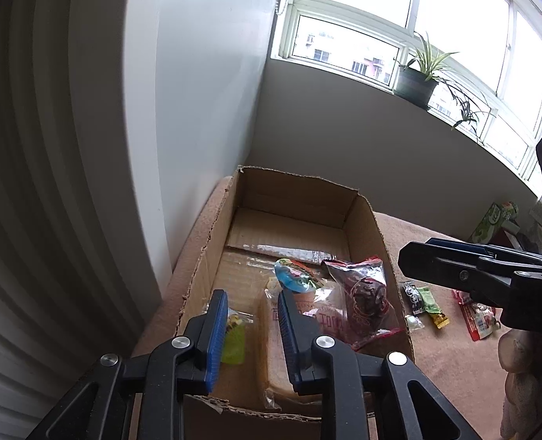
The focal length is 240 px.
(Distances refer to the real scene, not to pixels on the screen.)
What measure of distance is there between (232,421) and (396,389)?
0.145 meters

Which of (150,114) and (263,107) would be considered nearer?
(150,114)

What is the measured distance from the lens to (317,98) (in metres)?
0.666

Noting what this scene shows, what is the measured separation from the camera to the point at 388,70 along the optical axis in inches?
44.32

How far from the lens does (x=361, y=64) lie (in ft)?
3.807

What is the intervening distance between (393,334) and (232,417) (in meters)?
0.142

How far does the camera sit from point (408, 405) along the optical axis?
0.141ft

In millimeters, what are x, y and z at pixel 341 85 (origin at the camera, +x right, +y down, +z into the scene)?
(220, -410, 631)

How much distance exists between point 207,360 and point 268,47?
2.486 feet

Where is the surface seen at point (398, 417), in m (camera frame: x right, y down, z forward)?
(0.036, 0.051, 0.041)

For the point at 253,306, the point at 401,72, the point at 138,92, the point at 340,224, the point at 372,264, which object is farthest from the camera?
the point at 401,72

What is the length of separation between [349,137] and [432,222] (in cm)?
55.0

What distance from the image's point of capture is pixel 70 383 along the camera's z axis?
0.617 feet

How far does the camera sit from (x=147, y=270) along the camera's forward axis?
0.175 m

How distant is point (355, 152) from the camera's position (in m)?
0.758

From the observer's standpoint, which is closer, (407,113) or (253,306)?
(253,306)

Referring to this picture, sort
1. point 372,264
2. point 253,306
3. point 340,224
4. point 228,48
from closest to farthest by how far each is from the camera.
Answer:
1. point 372,264
2. point 253,306
3. point 228,48
4. point 340,224

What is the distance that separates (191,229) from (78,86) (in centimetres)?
22.8

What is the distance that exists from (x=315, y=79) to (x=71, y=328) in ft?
2.647

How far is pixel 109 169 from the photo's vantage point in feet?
0.372

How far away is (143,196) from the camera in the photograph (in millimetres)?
139

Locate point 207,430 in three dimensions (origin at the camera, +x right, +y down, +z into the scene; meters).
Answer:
(-0.044, 0.154, 0.122)
